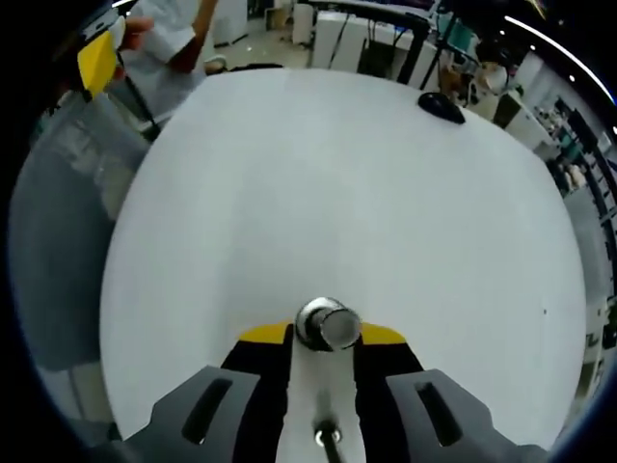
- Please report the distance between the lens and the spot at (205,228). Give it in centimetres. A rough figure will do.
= 15
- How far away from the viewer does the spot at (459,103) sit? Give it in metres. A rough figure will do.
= 1.23
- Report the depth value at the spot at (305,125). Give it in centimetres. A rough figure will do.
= 22
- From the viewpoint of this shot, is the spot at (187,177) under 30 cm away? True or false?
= true
